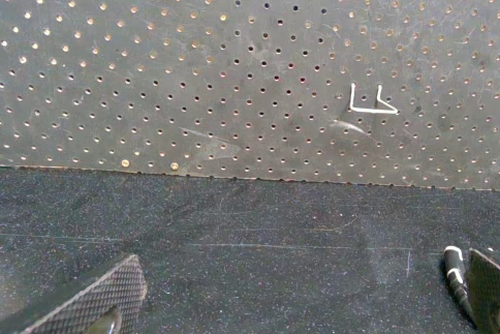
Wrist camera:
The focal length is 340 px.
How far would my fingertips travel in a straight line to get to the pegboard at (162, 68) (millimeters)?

about 278 millimeters

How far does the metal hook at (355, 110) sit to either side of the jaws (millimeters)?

right: 42 millimeters

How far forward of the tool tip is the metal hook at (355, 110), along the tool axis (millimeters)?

about 241 millimeters

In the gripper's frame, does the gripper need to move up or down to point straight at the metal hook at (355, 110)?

down

